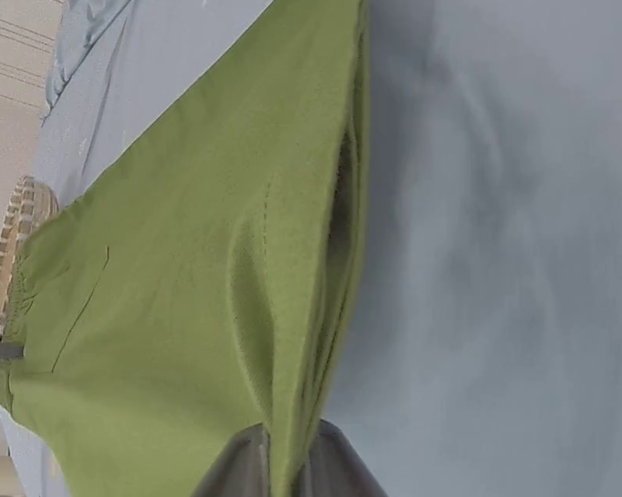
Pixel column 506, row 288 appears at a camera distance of 0.12 metres.
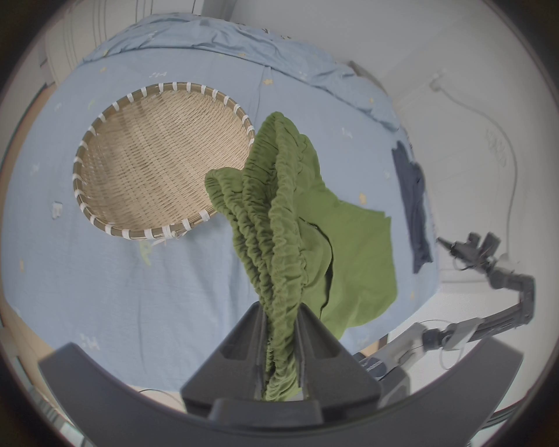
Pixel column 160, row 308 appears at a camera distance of 0.18 metres.
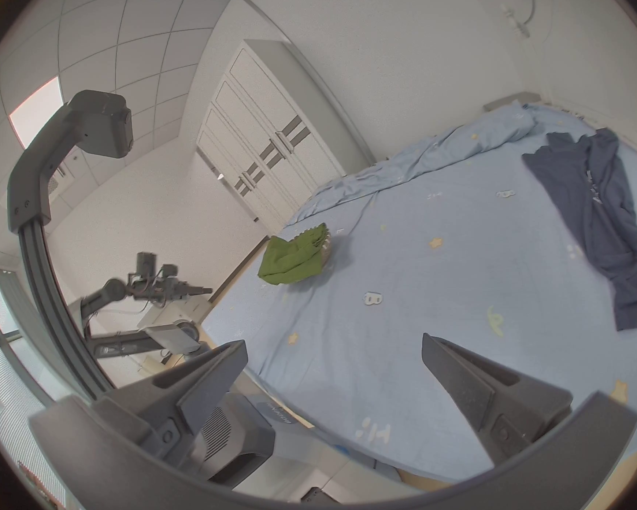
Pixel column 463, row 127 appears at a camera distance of 0.63 metres.
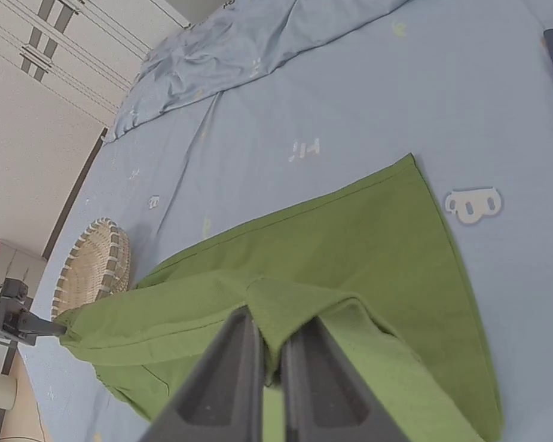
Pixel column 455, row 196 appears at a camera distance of 0.26 metres.
